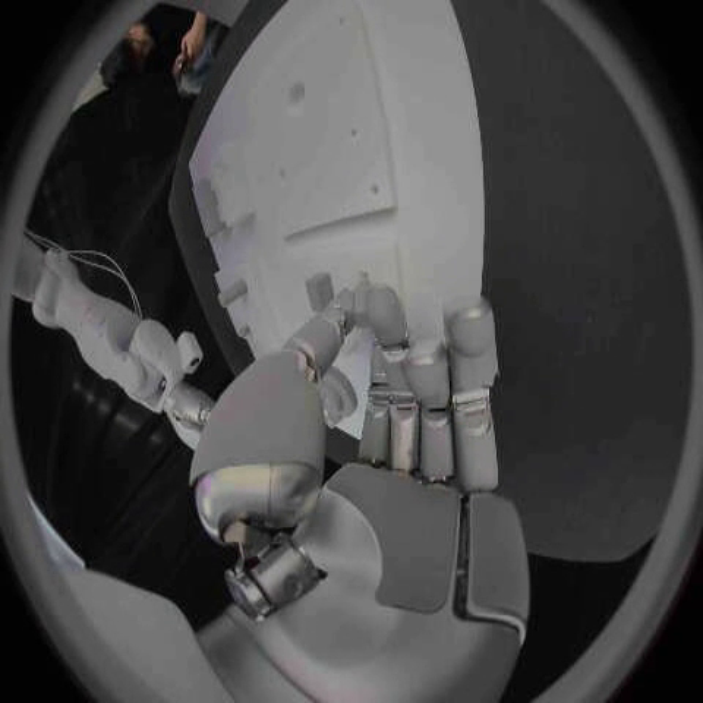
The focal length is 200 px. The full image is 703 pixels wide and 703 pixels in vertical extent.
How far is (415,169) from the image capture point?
89 millimetres

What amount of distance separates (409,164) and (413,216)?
0.02 m

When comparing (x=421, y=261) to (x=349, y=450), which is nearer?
(x=421, y=261)

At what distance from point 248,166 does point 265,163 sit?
0.03 m

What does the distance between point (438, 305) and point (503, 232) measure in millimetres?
55

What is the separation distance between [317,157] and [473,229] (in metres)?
0.10

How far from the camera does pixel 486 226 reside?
8.6 centimetres

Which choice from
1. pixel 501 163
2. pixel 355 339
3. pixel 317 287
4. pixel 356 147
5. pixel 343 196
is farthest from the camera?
pixel 355 339

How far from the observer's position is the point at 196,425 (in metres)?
0.25

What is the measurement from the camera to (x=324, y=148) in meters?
0.10

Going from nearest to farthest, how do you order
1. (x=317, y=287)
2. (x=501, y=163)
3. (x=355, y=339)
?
(x=501, y=163)
(x=317, y=287)
(x=355, y=339)

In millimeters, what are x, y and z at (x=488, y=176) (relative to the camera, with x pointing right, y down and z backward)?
(70, -74, -73)

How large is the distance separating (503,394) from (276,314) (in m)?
0.24

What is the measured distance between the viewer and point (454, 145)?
73mm

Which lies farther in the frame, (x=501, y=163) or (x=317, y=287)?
(x=317, y=287)

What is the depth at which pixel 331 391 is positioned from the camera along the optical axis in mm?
217

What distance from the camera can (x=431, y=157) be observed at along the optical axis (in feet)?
0.27

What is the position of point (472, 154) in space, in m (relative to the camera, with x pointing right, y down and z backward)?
(0.060, -0.081, -0.070)

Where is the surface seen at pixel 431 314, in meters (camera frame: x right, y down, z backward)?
(0.052, -0.021, -0.127)

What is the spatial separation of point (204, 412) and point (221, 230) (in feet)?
0.71

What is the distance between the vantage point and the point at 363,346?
178mm

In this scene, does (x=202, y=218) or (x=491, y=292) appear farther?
(x=202, y=218)

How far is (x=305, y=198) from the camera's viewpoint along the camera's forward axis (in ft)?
0.42
